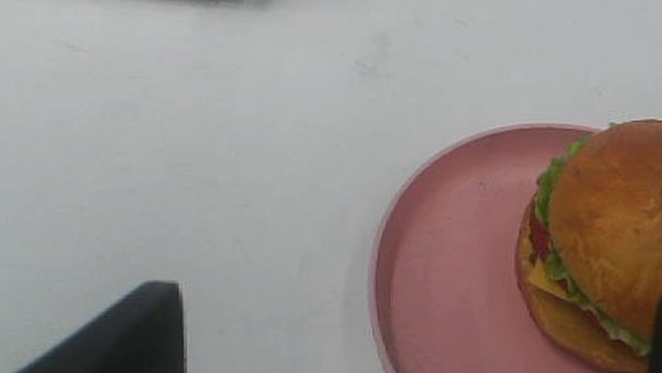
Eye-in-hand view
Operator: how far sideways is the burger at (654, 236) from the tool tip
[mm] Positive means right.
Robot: 93
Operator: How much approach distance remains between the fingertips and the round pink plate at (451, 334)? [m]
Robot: 0.215
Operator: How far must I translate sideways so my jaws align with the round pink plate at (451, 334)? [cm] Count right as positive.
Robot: 1.6
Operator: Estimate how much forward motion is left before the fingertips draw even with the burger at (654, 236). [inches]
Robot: 7.1
